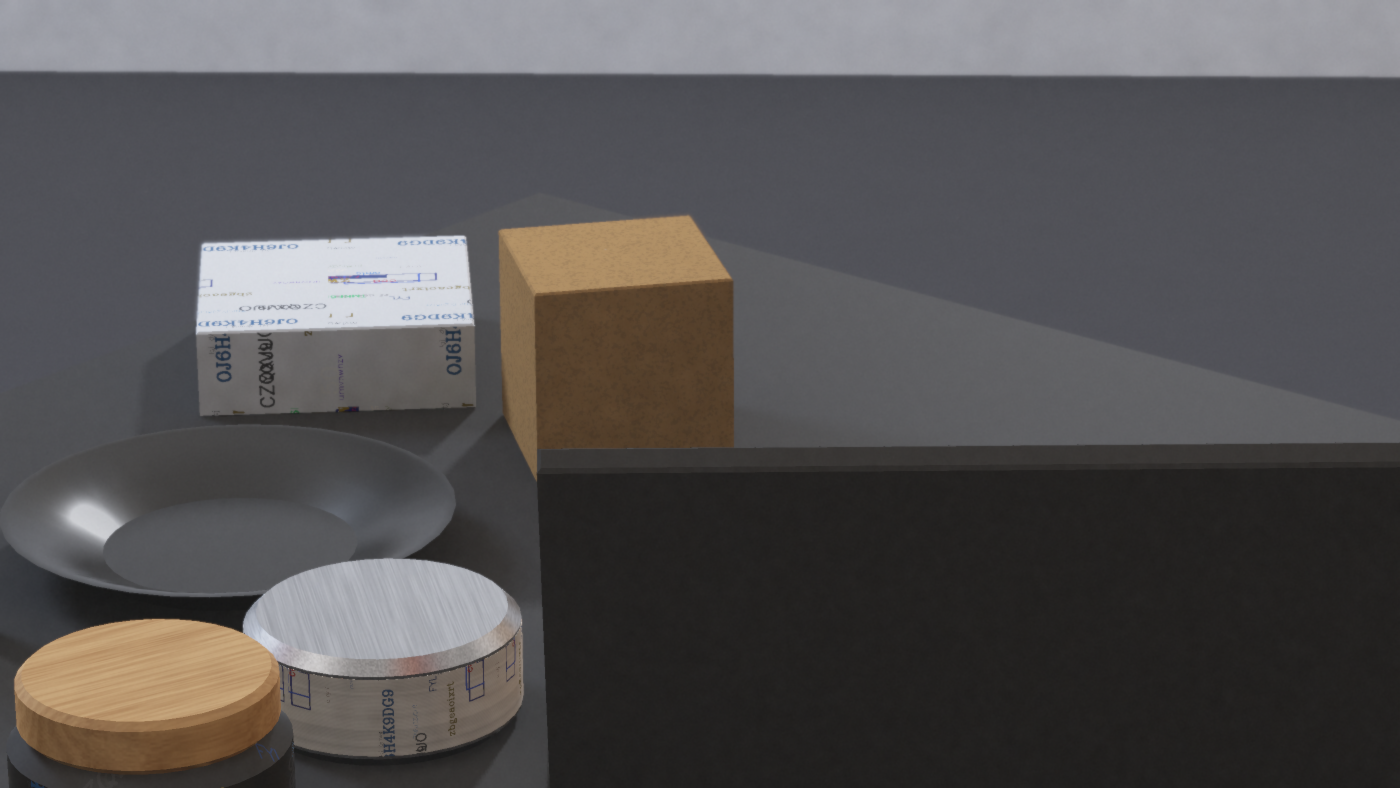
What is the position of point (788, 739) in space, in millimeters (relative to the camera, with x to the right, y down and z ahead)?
(23, 92, 1243)

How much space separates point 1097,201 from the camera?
4.515 metres

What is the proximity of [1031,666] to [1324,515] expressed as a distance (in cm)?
9.4

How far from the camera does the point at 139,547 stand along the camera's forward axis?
155.5 centimetres

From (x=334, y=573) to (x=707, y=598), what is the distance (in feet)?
0.933

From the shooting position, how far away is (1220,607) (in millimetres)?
1200

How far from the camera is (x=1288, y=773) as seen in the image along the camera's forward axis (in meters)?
1.257

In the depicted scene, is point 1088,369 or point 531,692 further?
point 1088,369

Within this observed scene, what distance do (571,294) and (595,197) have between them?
2.946 meters

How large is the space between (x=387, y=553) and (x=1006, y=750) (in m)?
0.335

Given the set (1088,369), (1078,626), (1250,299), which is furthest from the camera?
(1250,299)

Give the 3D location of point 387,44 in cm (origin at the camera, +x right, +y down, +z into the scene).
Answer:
(-32.8, -36.7, 491.2)

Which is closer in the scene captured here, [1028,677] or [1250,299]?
[1028,677]

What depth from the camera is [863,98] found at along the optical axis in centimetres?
483.0

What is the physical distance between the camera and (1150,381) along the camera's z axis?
1708mm

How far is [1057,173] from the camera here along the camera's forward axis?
4.597 m

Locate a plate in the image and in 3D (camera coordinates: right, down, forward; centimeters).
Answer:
(224, 511), at (-16.1, 4.0, 158.4)

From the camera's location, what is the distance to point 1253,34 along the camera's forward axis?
4881 millimetres
